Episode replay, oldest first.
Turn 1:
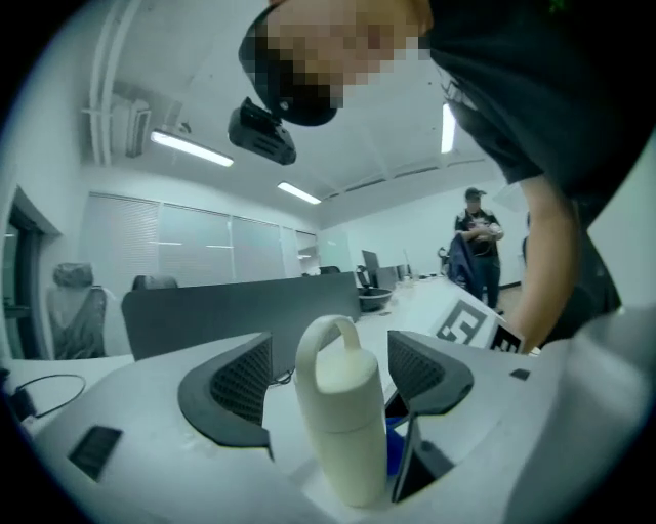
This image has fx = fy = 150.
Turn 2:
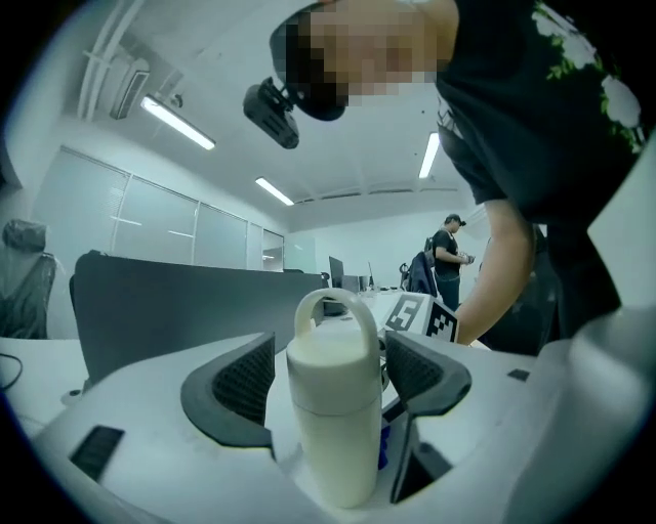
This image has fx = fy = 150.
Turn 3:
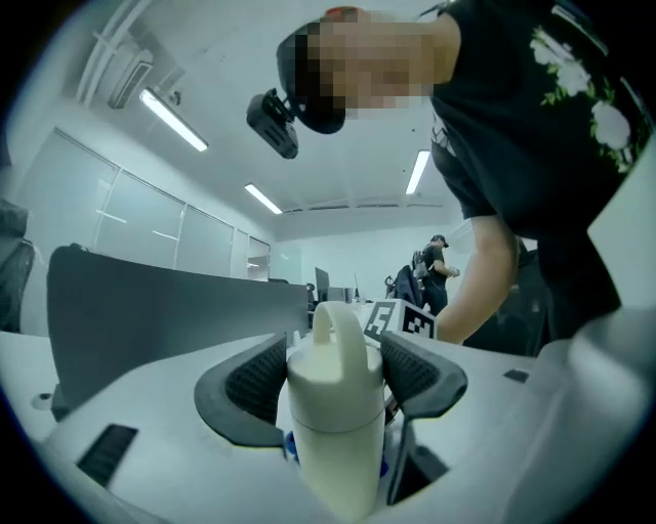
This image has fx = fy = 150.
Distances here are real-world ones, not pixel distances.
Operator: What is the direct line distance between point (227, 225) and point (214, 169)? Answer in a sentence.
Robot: That's roughly 1.16 metres.
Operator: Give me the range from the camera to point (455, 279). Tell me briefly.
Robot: Roughly 3.38 metres from the viewpoint.
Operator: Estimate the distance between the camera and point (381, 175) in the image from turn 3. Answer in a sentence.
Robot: It's roughly 3.10 metres from the lens.
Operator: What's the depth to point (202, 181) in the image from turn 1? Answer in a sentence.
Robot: I'd estimate 2.01 metres.
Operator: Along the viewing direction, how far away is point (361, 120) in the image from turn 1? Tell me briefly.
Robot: About 1.99 metres from the camera.
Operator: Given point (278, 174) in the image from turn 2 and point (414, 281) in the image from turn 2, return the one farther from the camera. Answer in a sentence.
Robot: Point (278, 174) in the image from turn 2 is more distant.
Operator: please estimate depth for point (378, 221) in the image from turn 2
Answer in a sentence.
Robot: It's 3.98 metres away.
